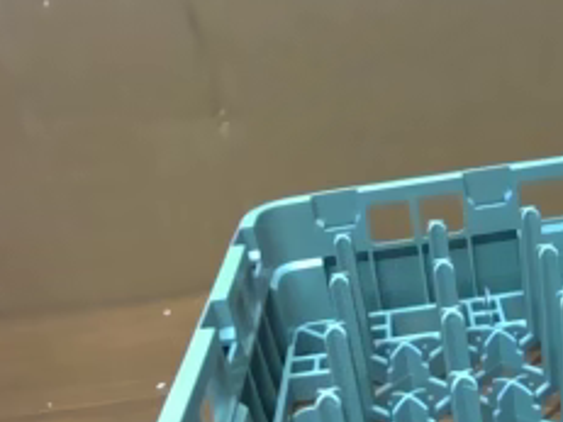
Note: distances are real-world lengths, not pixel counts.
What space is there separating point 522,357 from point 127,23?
36.5 centimetres

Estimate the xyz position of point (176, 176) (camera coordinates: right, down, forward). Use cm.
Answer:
(-7.9, -2.5, 64.0)

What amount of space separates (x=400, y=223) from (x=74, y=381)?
0.25 meters

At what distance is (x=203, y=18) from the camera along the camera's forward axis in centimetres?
59.2

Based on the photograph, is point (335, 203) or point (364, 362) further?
point (335, 203)

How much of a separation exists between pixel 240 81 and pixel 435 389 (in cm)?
28.8

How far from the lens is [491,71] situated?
1.893ft

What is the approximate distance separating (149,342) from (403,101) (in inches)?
10.23

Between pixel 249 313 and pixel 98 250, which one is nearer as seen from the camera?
pixel 249 313

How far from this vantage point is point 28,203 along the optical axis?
66.7 centimetres

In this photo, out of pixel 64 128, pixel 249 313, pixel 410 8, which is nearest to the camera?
pixel 249 313

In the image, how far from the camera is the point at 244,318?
425mm

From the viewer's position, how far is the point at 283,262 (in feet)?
1.67

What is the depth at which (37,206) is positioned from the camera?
2.189 ft

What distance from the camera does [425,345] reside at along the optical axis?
0.47 metres

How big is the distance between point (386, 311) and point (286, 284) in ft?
0.22

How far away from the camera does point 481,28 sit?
56.7 centimetres

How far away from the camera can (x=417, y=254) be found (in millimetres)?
498

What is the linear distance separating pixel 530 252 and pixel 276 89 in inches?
9.39

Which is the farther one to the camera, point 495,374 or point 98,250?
point 98,250

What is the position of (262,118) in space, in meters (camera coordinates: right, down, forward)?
(-0.012, -0.069, 0.614)

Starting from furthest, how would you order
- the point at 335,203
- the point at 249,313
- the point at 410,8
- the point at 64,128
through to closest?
the point at 64,128, the point at 410,8, the point at 335,203, the point at 249,313

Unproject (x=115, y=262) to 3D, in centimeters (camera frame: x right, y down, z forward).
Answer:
(-13.3, 4.4, 67.7)
